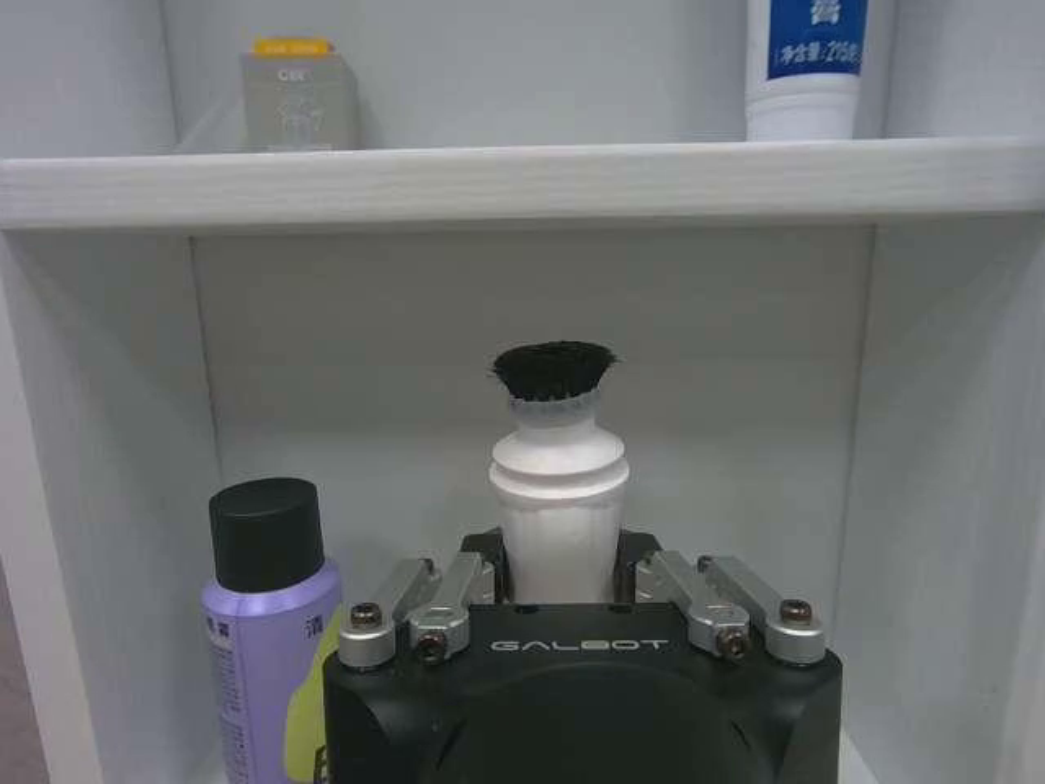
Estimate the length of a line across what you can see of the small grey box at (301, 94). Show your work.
Real size ≈ 3.5 cm
Edges: (244, 94), (356, 94)
Size in pixels = 356 - 244 = 112 px
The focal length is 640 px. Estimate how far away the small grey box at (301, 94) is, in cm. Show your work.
Depth = focal length × real size / size in pixels = 640 × 3.5 / 112 = 20.0 cm
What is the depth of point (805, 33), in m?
0.186
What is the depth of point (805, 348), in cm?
25.8
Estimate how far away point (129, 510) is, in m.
0.208
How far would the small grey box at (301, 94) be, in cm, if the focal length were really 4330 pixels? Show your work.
Depth = focal length × real size / size in pixels = 4330 × 3.5 / 112 = 135.3 cm
